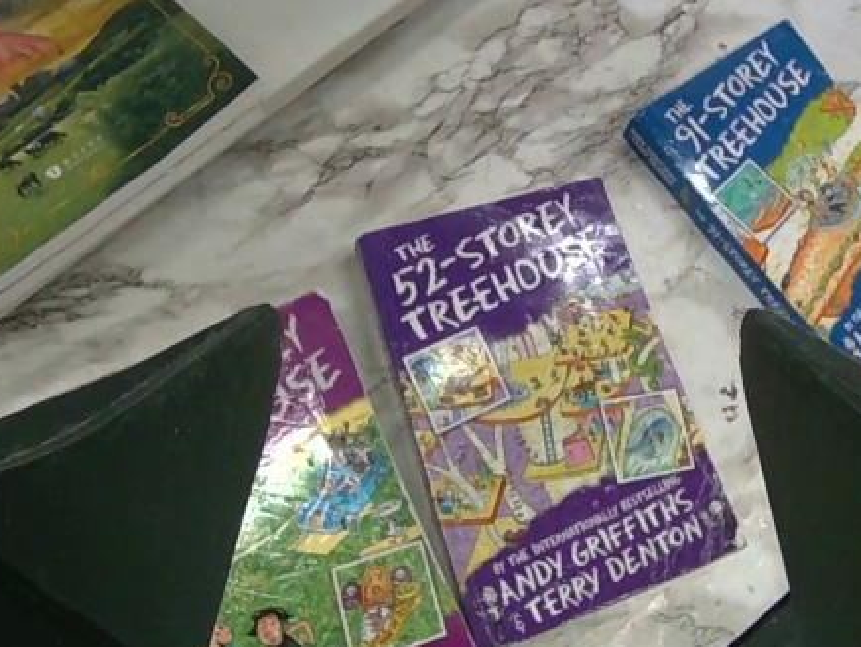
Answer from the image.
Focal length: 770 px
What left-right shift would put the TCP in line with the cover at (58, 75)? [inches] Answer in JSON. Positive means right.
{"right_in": -7.4}
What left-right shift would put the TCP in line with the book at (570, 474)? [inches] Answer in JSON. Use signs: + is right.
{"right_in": 0.7}
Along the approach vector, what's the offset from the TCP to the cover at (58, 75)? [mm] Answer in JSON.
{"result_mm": 163}
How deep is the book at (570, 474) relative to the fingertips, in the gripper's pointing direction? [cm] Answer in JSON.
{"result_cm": 6.0}
